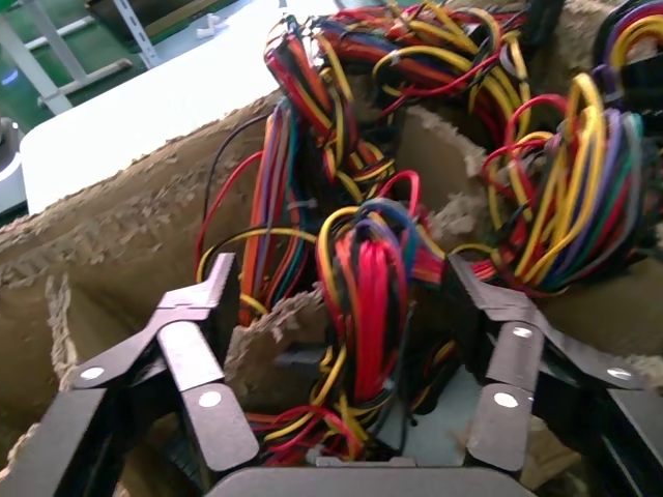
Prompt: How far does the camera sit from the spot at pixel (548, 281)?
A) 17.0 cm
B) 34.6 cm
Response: A

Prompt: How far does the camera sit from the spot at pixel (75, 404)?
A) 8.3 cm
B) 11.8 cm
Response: A

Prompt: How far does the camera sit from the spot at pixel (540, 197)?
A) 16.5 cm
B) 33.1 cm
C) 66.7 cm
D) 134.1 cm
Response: A

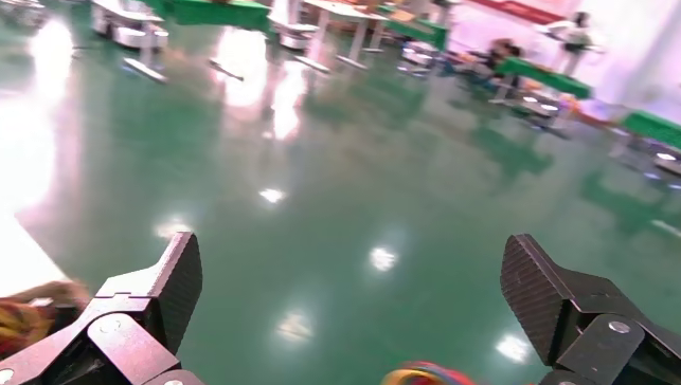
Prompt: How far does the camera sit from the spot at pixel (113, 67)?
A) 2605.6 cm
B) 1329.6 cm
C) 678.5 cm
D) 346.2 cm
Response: D

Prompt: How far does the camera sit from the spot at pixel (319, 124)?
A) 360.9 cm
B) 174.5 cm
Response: A

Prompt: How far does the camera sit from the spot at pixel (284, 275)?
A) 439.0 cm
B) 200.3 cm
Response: B

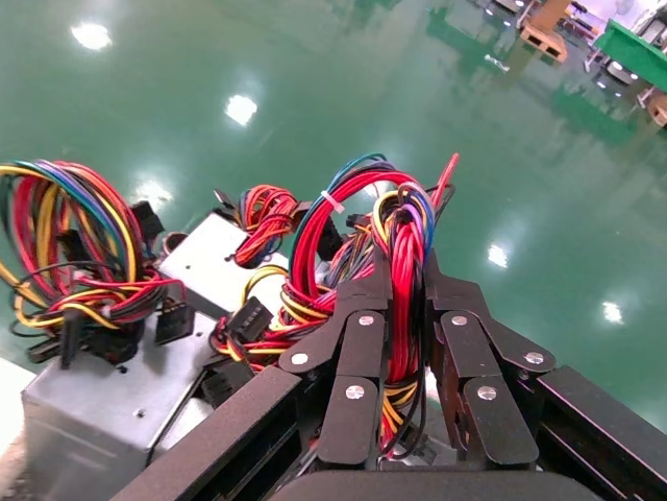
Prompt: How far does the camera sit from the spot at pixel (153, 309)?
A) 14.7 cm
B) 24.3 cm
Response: B

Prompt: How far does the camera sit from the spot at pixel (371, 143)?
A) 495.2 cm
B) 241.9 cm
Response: B

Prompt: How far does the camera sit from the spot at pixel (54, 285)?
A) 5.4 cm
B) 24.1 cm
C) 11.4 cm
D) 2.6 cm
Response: B

